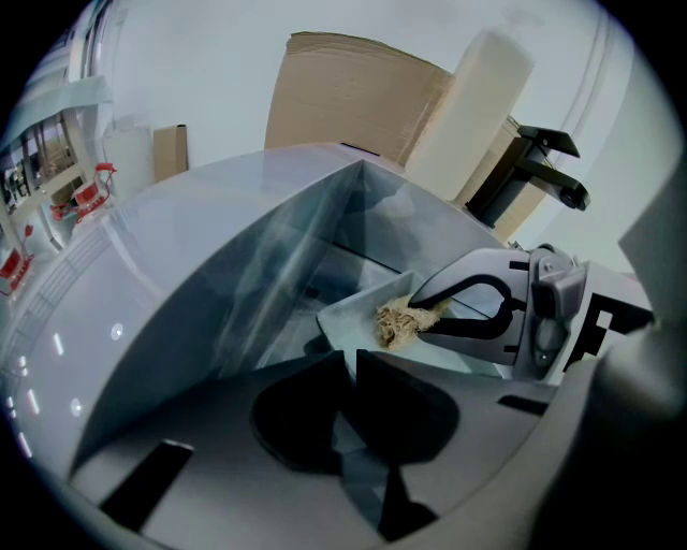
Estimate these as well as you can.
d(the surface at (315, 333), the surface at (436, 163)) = 225 mm
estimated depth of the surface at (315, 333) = 157 mm
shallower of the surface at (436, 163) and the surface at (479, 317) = The surface at (436, 163)
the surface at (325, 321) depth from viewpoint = 128 mm
